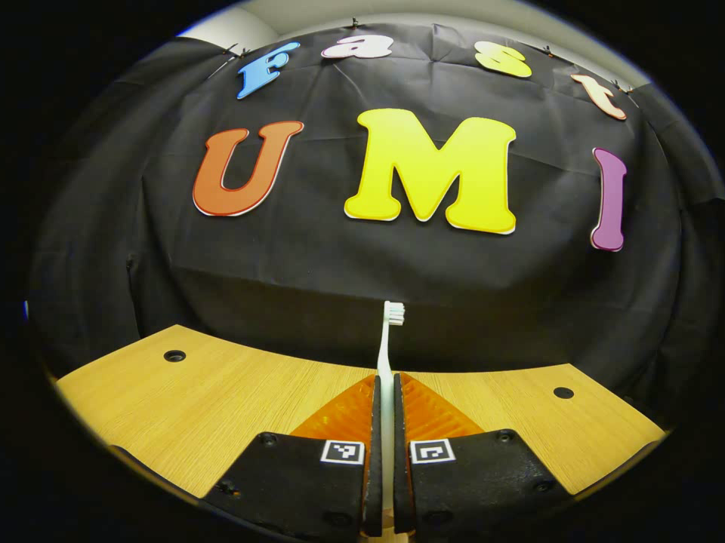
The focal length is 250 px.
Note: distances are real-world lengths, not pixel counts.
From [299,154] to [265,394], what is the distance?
0.53 m

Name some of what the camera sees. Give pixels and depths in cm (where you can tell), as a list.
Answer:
- slim white plastic toothbrush (386, 354)
- light wooden table (211, 399): 28.2 cm

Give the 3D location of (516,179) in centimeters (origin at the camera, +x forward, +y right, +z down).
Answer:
(40.0, 31.9, -22.6)

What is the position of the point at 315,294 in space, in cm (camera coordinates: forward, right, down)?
(45.6, -9.1, 5.0)

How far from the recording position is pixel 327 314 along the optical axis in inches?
18.19

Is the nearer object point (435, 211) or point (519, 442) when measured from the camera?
point (519, 442)

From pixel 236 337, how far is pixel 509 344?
625 millimetres

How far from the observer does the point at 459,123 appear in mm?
409

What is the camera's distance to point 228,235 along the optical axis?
465 millimetres

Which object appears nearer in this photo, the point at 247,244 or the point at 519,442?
the point at 519,442

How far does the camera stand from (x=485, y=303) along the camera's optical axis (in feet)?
1.39

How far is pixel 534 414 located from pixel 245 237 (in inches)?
26.79

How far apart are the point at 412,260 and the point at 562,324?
41.5cm

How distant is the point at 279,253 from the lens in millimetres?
457

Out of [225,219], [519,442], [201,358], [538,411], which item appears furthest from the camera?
[225,219]

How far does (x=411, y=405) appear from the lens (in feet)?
0.33

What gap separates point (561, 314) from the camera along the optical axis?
414mm

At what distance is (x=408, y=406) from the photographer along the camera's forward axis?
0.10 metres
